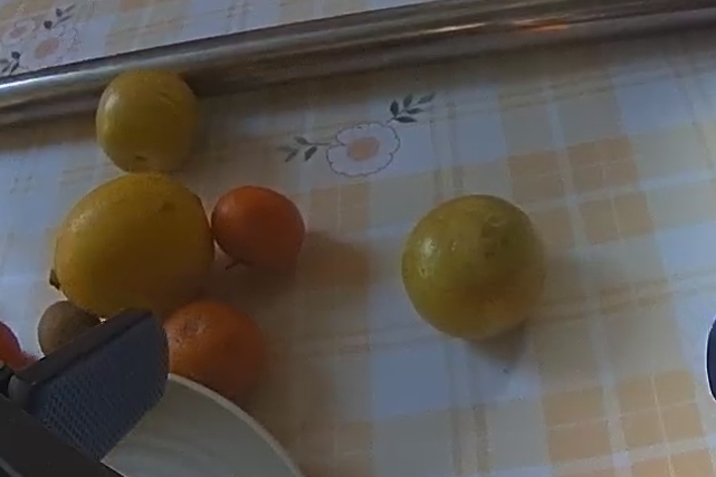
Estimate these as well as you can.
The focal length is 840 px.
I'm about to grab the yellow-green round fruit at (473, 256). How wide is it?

That'd be about 4.6 cm.

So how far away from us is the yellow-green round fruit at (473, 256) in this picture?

Approximately 26.0 cm.

